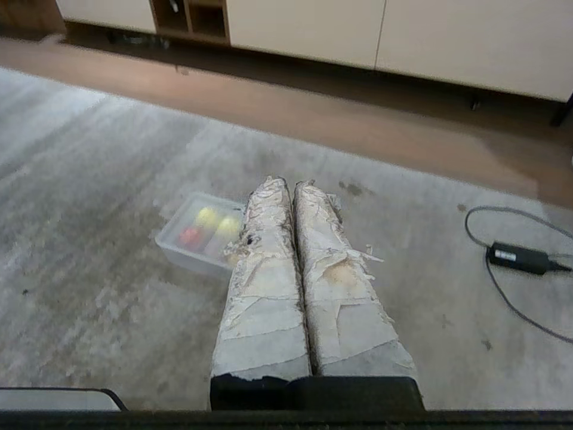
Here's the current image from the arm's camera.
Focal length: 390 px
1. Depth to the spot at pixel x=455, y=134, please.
around 127 centimetres
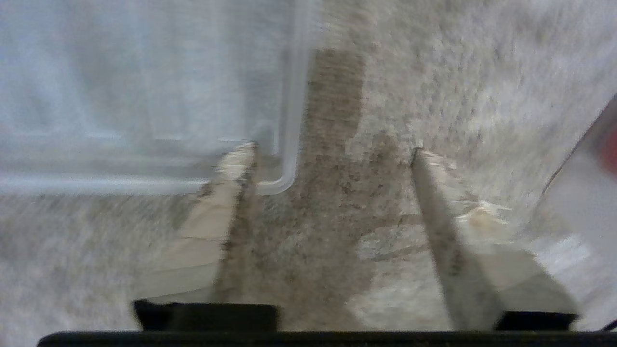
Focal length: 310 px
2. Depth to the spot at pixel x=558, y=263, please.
around 30 centimetres
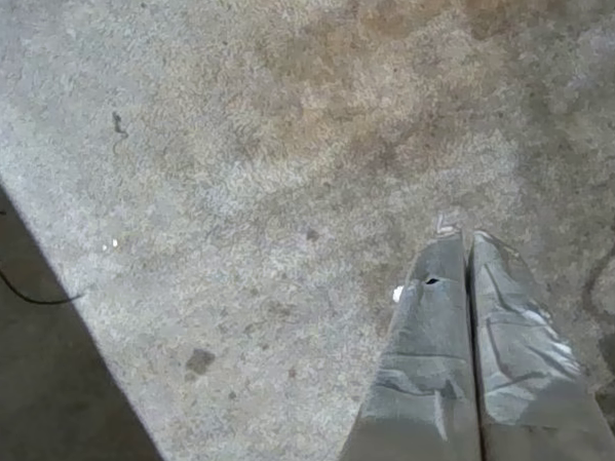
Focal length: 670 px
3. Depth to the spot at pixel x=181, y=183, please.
around 52 centimetres
